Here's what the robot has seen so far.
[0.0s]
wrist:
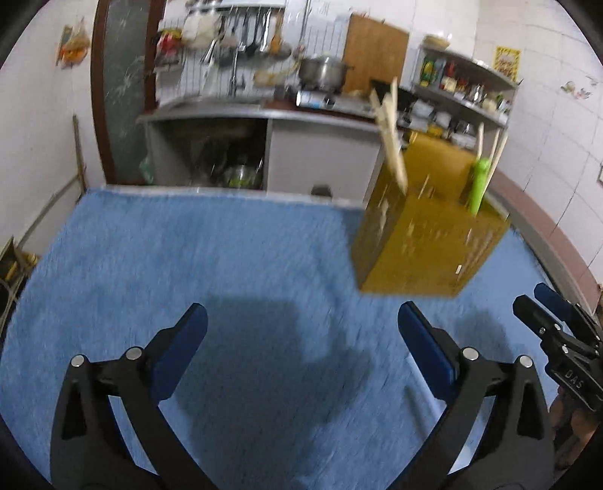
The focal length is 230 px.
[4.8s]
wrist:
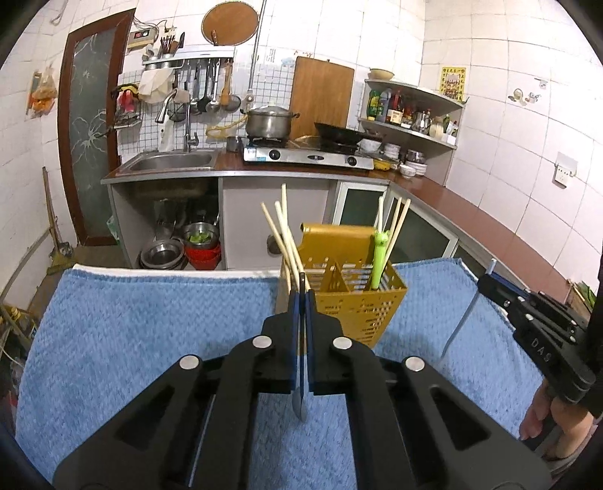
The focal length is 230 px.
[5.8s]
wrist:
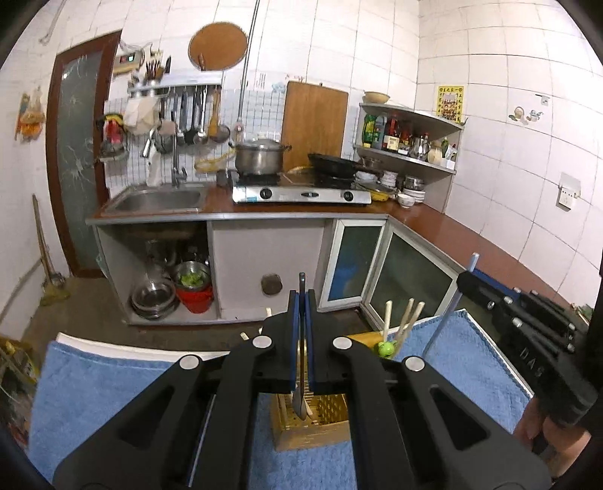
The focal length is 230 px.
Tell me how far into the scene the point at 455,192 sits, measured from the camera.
130.5 cm
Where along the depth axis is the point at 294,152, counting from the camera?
144.0 cm
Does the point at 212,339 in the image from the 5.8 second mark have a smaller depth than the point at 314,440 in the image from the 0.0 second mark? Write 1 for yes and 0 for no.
0
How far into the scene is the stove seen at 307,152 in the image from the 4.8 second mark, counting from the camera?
110.0 cm
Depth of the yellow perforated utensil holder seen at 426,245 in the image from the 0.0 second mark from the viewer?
20.1 cm
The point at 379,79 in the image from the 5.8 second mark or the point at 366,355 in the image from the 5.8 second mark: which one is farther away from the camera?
the point at 379,79 in the image from the 5.8 second mark
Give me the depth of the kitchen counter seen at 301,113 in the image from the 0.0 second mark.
88.0 cm
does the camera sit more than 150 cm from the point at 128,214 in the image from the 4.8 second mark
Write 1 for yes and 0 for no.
0
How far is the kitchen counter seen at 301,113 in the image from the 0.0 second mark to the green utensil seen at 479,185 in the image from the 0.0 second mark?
84.0 cm
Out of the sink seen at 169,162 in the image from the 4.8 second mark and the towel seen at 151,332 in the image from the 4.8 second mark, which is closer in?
the towel
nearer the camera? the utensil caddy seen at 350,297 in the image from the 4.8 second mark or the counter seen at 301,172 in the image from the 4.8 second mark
the utensil caddy
